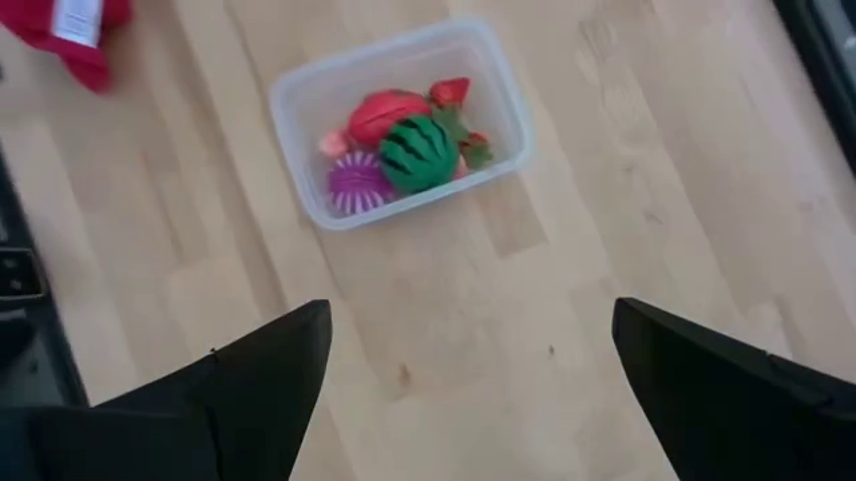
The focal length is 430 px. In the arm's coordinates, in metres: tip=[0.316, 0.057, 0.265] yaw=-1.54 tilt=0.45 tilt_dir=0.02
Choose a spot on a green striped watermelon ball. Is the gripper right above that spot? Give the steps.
Green striped watermelon ball: pixel (417, 151)
Spot straight below the gripper: (439, 290)
Error right in the picture ≈ -0.019 m
Error up in the picture ≈ 0.102 m
Picture right, in the arm's axes = (cos(yaw), sin(yaw)) = (cos(-1.54), sin(-1.54)) = (0.031, -1.000)
Picture up, in the arm's axes = (-sin(yaw), cos(yaw)) = (1.000, 0.031)
Move = error right · picture right + error up · picture up = -0.019 · (0.031, -1.000) + 0.102 · (1.000, 0.031) = (0.101, 0.022) m
Goal = tip + move = (0.316, 0.057) + (0.101, 0.022) = (0.417, 0.079) m
Distance to move = √(0.101² + 0.022²) = 0.103 m
Lined up (within 0.02 m)? 0.103 ≥ 0.02, so no
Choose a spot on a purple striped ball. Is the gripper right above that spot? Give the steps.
Purple striped ball: pixel (356, 181)
Spot straight below the gripper: (439, 290)
Error right in the picture ≈ -0.068 m
Error up in the picture ≈ 0.087 m
Picture right, in the arm's axes = (cos(yaw), sin(yaw)) = (cos(-1.54), sin(-1.54)) = (0.031, -1.000)
Picture up, in the arm's axes = (-sin(yaw), cos(yaw)) = (1.000, 0.031)
Move = error right · picture right + error up · picture up = -0.068 · (0.031, -1.000) + 0.087 · (1.000, 0.031) = (0.085, 0.071) m
Goal = tip + move = (0.316, 0.057) + (0.085, 0.071) = (0.401, 0.128) m
Distance to move = √(0.085² + 0.071²) = 0.111 m
Lined up (within 0.02 m)? 0.111 ≥ 0.02, so no
